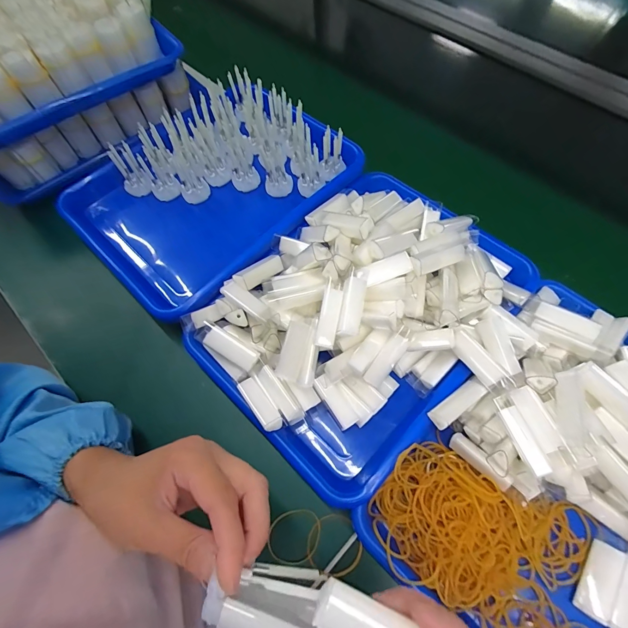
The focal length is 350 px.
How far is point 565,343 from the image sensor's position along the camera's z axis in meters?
0.34

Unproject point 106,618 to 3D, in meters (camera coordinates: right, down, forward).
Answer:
(-0.132, 0.194, 0.222)

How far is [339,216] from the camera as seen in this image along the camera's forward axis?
38.3 centimetres

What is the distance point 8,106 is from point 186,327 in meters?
0.36

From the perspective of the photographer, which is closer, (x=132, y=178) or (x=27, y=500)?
(x=27, y=500)

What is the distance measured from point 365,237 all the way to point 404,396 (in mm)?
170

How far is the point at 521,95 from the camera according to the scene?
123.3 centimetres

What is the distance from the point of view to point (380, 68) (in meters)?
1.56

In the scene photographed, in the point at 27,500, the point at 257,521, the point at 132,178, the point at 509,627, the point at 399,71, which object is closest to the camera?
the point at 257,521

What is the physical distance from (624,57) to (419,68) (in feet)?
2.34

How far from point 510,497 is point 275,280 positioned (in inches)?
11.22

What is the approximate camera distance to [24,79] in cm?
40.8

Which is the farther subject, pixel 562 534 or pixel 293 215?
pixel 293 215

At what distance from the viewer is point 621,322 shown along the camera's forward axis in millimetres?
342

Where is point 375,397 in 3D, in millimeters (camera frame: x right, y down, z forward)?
(59, 81, 337)

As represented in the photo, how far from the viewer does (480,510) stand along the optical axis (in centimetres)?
27.9

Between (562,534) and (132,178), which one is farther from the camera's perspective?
(132,178)

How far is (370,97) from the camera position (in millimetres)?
1546

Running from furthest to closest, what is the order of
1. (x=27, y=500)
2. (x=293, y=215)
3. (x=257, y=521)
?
(x=293, y=215), (x=27, y=500), (x=257, y=521)

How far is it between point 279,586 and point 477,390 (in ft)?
0.73

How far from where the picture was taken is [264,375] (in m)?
0.34

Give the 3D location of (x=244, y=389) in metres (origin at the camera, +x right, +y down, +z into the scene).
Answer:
(-0.066, 0.072, 0.331)

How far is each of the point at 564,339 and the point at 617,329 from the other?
55 millimetres
